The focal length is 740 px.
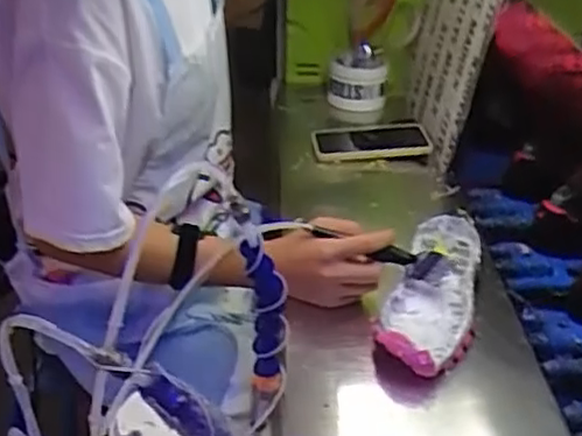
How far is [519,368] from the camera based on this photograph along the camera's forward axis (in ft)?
2.323

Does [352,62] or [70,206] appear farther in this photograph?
[352,62]

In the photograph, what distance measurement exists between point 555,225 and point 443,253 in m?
0.213

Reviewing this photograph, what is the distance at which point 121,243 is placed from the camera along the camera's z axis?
2.350ft

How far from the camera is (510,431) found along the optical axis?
2.071ft

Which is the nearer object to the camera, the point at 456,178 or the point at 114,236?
the point at 114,236

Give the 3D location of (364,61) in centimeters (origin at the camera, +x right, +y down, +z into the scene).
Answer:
(13.0, -27.8, 131.0)

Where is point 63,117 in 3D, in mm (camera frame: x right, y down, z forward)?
(-220, -98, 718)

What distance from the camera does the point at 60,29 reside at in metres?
0.650

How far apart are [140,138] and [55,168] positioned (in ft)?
0.339

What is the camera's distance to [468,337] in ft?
2.406

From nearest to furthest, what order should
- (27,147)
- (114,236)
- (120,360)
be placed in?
(120,360) → (114,236) → (27,147)

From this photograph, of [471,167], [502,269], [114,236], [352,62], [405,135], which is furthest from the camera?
[352,62]

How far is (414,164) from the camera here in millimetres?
1119

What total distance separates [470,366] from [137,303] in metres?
0.377

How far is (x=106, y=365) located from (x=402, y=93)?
93.3 centimetres

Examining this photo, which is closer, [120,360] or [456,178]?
[120,360]

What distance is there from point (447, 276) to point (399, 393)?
15.2cm

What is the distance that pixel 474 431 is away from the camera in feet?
2.076

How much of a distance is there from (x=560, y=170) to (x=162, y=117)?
1.855 feet

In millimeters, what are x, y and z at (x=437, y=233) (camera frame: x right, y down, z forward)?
(175, 19, 880)

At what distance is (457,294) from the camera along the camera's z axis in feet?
2.576

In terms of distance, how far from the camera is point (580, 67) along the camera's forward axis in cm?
154.9
